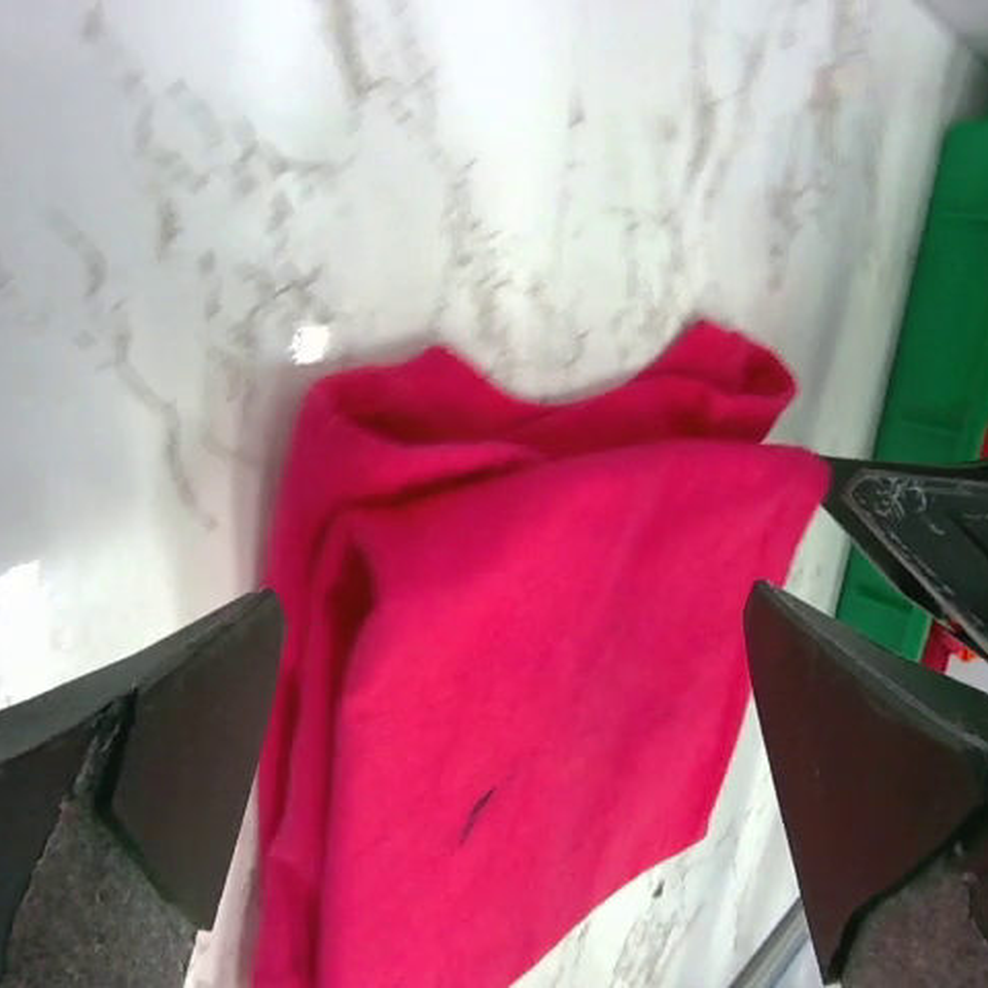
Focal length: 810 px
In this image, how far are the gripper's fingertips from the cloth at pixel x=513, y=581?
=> The cloth at pixel x=513, y=581 lies roughly 6.0 cm from the fingertips.
